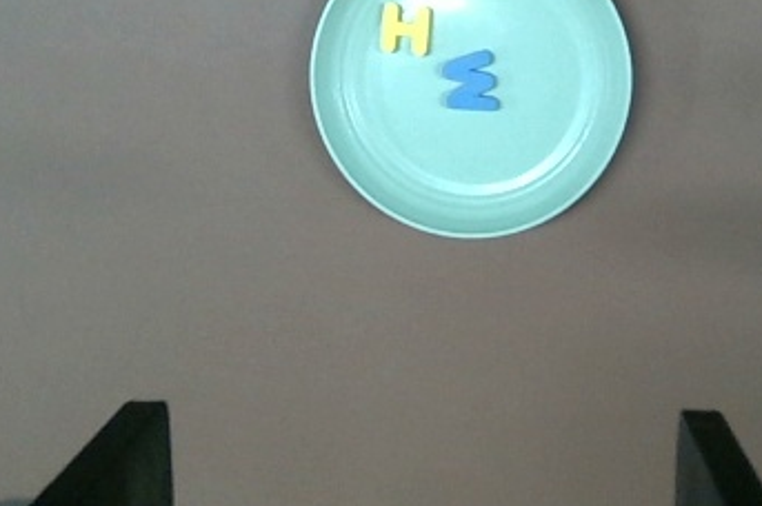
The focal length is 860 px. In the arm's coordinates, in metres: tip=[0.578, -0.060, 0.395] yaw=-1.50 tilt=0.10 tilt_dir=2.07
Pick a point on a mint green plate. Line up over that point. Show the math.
Mint green plate: pixel (480, 134)
Spot straight below the gripper: (522, 142)
Error right in the picture ≈ -0.027 m
Error up in the picture ≈ 0.006 m
Picture right, in the arm's axes = (cos(yaw), sin(yaw)) = (cos(-1.50), sin(-1.50)) = (0.071, -0.997)
Picture up, in the arm's axes = (-sin(yaw), cos(yaw)) = (0.997, 0.071)
Move = error right · picture right + error up · picture up = -0.027 · (0.071, -0.997) + 0.006 · (0.997, 0.071) = (0.004, 0.027) m
New position = tip + move = (0.578, -0.060) + (0.004, 0.027) = (0.582, -0.033) m
Length of the move = √(0.004² + 0.027²) = 0.027 m
Lined up to begin with (within 0.02 m)? 0.027 ≥ 0.02, so no
